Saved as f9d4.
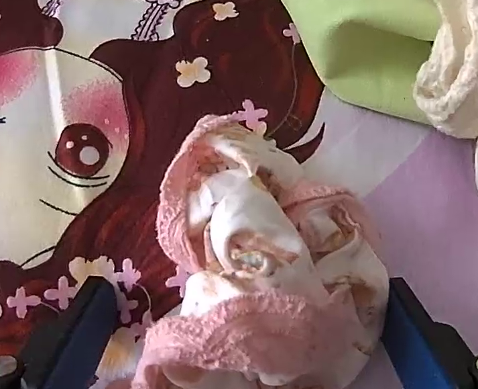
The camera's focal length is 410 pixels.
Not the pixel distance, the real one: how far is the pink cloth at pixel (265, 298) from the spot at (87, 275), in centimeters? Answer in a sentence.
The real-world distance between the pink cloth at pixel (265, 298) and the spot at (87, 275) is approximately 6.3 cm.
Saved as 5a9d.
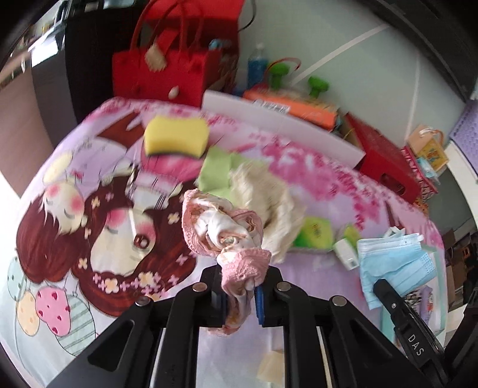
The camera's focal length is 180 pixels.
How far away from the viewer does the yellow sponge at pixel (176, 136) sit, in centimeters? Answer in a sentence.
The yellow sponge at pixel (176, 136) lies at roughly 23.9 cm from the camera.
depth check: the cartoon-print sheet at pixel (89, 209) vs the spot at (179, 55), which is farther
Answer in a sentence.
Looking at the cartoon-print sheet at pixel (89, 209) and the spot at (179, 55), the one further back is the spot at (179, 55).
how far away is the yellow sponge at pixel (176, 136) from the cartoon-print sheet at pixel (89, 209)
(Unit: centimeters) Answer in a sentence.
A string stretched from the cartoon-print sheet at pixel (89, 209) to the yellow sponge at pixel (176, 136) would measure 15.5 cm.
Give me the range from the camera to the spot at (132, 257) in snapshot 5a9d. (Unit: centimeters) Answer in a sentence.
Looking through the camera, the spot at (132, 257) in snapshot 5a9d is about 16.4 cm away.
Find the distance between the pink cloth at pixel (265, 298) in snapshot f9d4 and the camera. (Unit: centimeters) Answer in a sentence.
The camera's distance to the pink cloth at pixel (265, 298) in snapshot f9d4 comes out to 7.4 cm.
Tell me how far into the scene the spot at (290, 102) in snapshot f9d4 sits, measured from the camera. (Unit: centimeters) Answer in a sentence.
The distance between the lens and the spot at (290, 102) in snapshot f9d4 is 13.7 cm.
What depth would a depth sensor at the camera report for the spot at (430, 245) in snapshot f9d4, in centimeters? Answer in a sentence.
Along the camera's viewing axis, the spot at (430, 245) in snapshot f9d4 is 12.5 cm out.
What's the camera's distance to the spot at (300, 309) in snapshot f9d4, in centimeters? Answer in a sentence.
The camera is separated from the spot at (300, 309) in snapshot f9d4 by 7.4 cm.
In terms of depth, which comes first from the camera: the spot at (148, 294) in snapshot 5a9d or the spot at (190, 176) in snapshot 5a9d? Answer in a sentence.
For the spot at (148, 294) in snapshot 5a9d versus the spot at (190, 176) in snapshot 5a9d, closer to the camera is the spot at (148, 294) in snapshot 5a9d.
